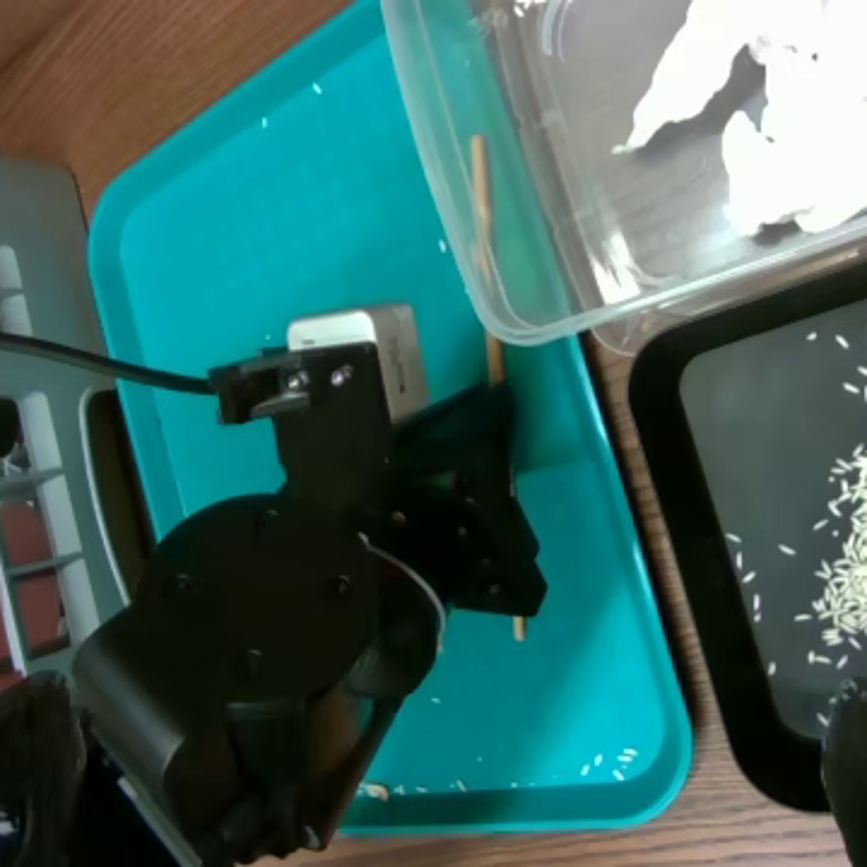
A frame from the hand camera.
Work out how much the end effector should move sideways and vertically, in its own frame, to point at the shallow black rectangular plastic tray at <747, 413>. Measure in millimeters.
The alignment correction needed for the shallow black rectangular plastic tray at <747, 413> in the tool frame is 121 mm right and 56 mm down.
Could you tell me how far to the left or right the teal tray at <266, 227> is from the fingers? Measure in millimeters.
Taken left-right from the claw, the teal tray at <266, 227> is located 107 mm left.
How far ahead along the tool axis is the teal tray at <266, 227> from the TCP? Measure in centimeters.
Moving straight along its axis, the tool tip reaches the level of the teal tray at <266, 227> after 38.0 cm.
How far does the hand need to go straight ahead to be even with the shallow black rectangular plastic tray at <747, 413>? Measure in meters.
Ignoring sideways offset, the shallow black rectangular plastic tray at <747, 413> is ahead of the fingertips along the approach axis by 0.224 m.
